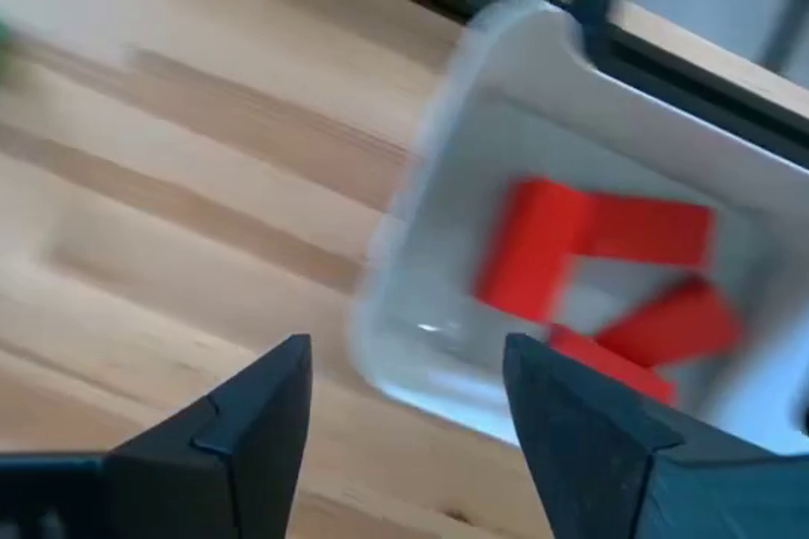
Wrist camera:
**Would a rule saying the gripper must be to the left of the red bar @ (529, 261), in the camera's view, be satisfied?**
yes

**Of the two sideways gaps around the red bar, is the gap to the left border the smaller one?**
no

